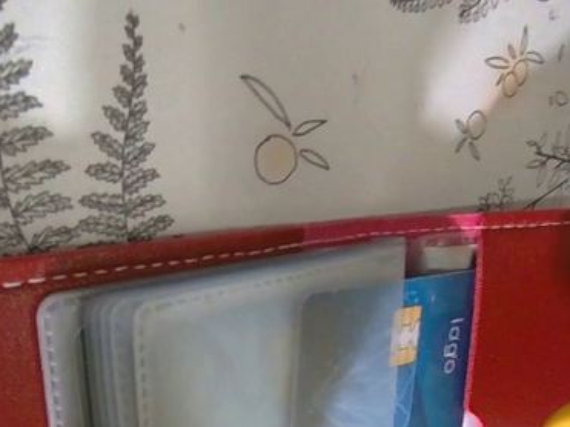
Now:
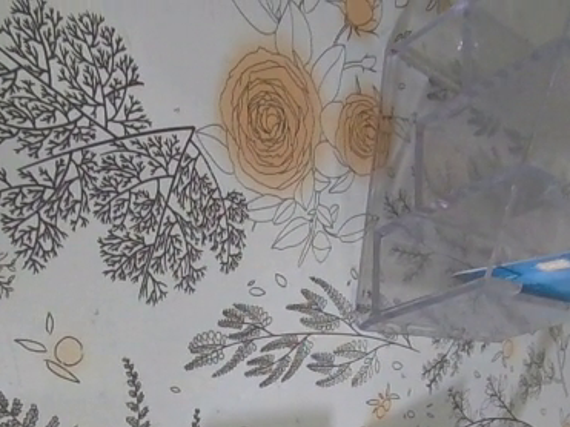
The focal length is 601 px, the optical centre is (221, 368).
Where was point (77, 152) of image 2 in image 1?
out of view
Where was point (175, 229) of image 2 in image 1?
out of view
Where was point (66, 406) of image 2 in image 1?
out of view
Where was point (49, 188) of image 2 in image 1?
out of view
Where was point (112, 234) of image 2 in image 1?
out of view
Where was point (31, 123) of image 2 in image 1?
out of view
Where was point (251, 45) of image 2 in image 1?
out of view
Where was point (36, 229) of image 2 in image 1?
out of view
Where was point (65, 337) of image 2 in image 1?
out of view
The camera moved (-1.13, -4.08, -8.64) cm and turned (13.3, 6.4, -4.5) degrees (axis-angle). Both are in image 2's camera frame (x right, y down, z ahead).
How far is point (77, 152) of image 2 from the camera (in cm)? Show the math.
In image 1: out of view, so can't triangulate
Depth by eye ≈ 14.0 cm
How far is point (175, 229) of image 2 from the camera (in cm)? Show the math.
In image 1: out of view, so can't triangulate
Depth by eye ≈ 16.0 cm
